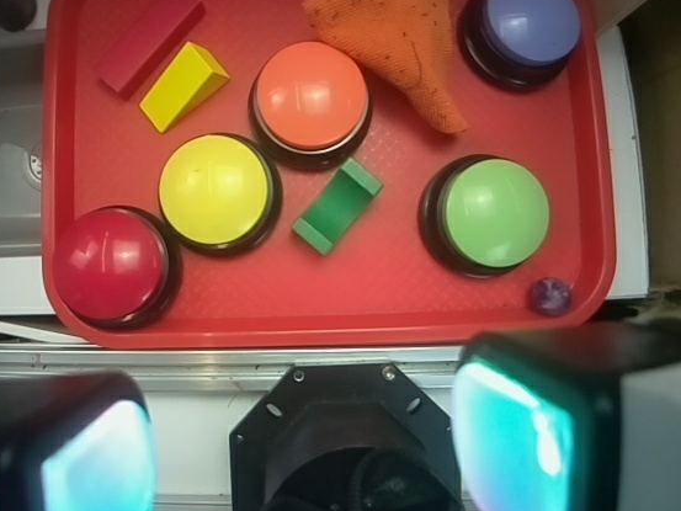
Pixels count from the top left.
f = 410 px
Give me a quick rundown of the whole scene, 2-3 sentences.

A red tray holds several round push buttons with black bases and colored domes, along with a few colored blocks, a piece of orange fabric and a small purple ball. Two dark gripper fingers with glowing bluish-green pads come in from the bottom of the view. A black bracket sits between them, in front of a metal rail.

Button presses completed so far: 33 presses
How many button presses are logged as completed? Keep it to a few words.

33 presses

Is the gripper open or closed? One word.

Open

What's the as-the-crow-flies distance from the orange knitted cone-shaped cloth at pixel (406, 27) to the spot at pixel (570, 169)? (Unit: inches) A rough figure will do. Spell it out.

Seven inches

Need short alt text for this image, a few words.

Colorful push buttons and blocks on tray

